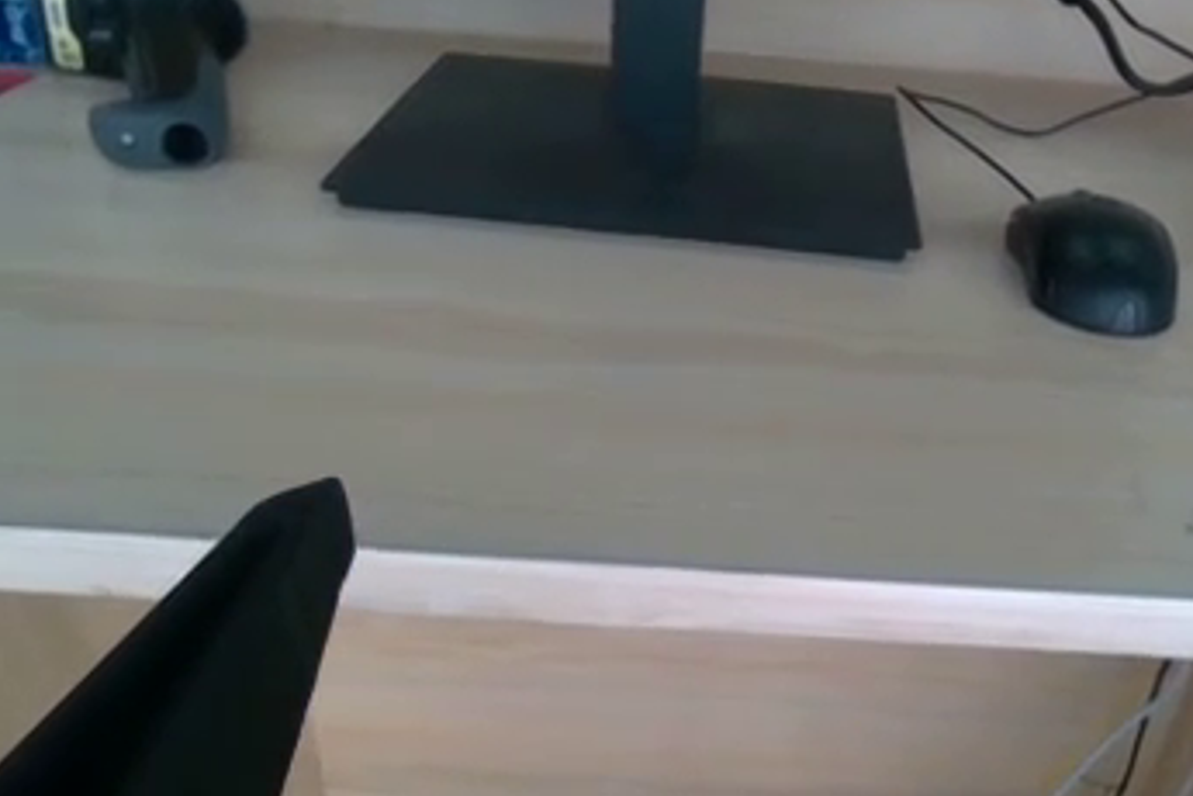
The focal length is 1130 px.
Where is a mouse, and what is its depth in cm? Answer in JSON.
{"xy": [1090, 243], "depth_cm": 37.6}
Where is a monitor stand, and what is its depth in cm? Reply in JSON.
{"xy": [644, 147], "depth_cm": 45.7}
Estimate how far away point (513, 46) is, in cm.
58.1
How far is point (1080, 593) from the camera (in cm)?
25.9
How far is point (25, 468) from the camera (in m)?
0.27
